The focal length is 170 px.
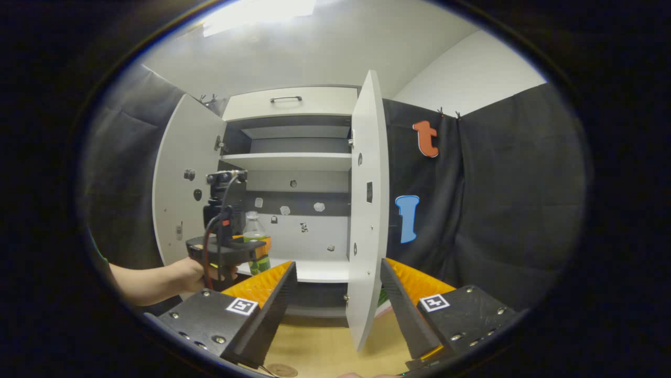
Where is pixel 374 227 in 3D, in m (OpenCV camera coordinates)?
(0.063, 0.065, 0.268)

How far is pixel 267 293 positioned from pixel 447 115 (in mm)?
1646

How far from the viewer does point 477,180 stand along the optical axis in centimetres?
80.9

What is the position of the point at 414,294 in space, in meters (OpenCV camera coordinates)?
(0.053, 0.077, 0.085)

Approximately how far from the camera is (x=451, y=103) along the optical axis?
1.05 m

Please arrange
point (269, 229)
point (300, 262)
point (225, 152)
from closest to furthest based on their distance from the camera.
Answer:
point (225, 152) < point (300, 262) < point (269, 229)

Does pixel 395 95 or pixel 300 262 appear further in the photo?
pixel 395 95

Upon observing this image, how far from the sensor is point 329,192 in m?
0.77

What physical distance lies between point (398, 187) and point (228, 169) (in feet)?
2.78

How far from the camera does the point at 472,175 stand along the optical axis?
2.777 ft

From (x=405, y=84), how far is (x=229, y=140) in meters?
2.53

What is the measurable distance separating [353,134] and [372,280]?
1.473 ft

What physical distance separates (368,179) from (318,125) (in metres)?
0.44

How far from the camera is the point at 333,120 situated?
581 millimetres

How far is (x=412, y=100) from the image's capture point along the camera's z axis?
168.1 cm

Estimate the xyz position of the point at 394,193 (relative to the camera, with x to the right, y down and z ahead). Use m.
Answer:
(0.327, 0.005, 0.887)

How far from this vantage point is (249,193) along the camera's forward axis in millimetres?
740

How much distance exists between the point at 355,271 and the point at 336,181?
482mm

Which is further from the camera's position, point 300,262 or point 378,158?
point 300,262

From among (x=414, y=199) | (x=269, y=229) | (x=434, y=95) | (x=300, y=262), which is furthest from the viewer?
(x=434, y=95)

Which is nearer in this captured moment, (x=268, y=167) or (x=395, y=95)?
(x=268, y=167)

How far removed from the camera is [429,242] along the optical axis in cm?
89.9

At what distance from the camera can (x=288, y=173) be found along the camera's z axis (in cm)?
75.8
